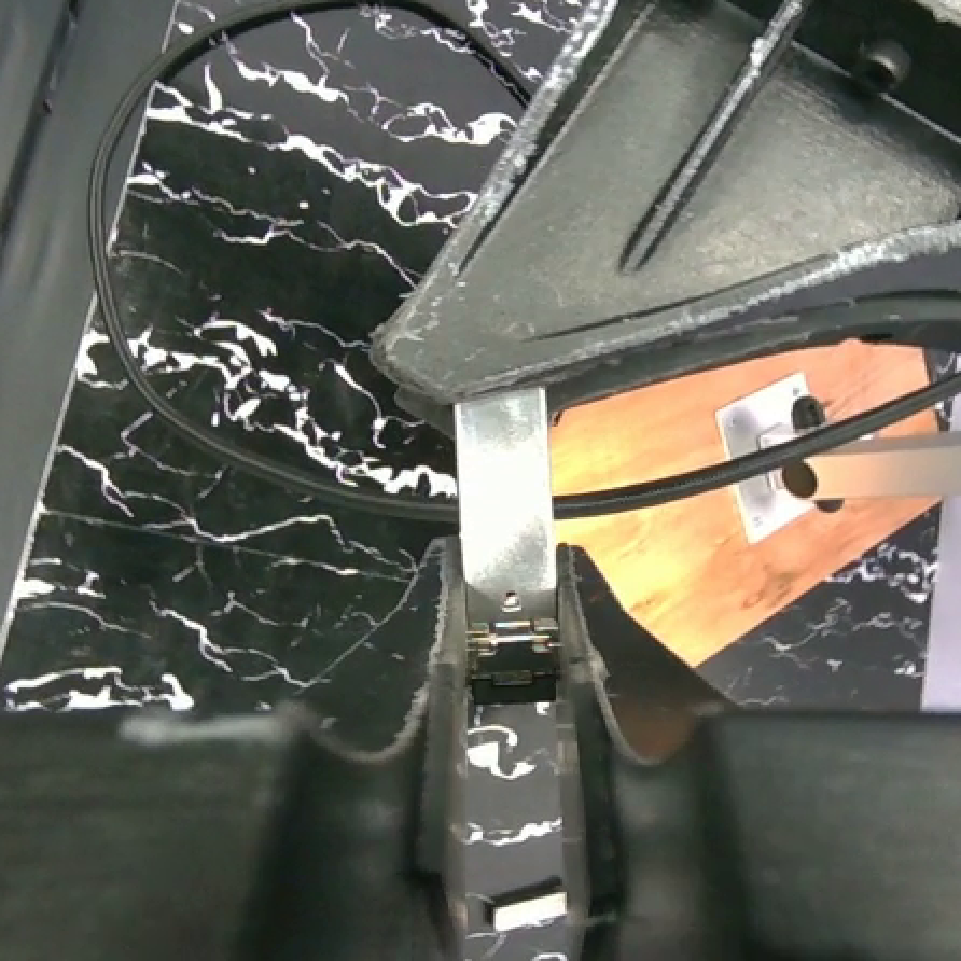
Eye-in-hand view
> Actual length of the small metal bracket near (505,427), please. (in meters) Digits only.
0.046
